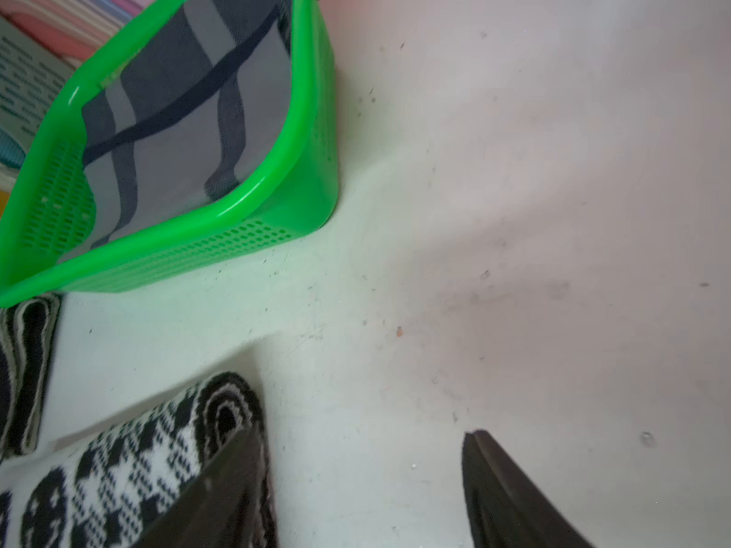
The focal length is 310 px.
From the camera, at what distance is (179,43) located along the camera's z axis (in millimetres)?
298

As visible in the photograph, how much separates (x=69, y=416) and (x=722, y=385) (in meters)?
0.519

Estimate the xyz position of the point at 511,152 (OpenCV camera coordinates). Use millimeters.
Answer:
(99, -77, 207)

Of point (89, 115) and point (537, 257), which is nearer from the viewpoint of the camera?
point (537, 257)

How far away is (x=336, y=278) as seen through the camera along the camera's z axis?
0.775 ft

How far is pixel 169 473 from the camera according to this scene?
0.191 meters

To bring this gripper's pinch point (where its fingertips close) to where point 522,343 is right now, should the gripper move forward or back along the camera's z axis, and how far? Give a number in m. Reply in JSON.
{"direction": "forward", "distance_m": 0.076}

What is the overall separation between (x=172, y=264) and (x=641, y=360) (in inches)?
12.90

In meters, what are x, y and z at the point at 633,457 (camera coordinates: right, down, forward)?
(0.123, 0.078, 0.140)

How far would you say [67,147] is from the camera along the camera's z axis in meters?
0.366

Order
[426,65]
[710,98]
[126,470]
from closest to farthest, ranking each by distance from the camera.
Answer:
[710,98], [126,470], [426,65]

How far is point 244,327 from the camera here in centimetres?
26.1

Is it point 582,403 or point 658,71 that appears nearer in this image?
point 582,403

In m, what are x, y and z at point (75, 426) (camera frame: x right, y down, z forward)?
(-0.299, 0.147, 0.320)

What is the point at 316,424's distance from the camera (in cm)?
20.9

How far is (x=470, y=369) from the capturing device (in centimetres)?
17.9

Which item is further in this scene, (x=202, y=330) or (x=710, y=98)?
(x=202, y=330)

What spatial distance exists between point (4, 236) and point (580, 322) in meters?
0.496

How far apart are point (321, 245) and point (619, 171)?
7.94 inches

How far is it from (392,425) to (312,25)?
0.231 metres

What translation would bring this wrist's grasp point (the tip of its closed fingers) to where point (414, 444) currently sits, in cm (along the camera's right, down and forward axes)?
(2.7, 4.2, 8.4)

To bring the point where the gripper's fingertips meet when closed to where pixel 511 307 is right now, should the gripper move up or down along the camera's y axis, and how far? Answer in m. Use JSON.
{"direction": "up", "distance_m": 0.032}

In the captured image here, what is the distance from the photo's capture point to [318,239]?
0.255 meters

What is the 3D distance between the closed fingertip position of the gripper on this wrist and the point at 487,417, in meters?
0.101

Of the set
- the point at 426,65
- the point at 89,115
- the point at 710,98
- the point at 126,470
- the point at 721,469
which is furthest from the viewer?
the point at 89,115

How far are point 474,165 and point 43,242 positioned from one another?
43.3 centimetres

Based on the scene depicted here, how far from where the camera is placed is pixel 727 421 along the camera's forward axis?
0.131 m
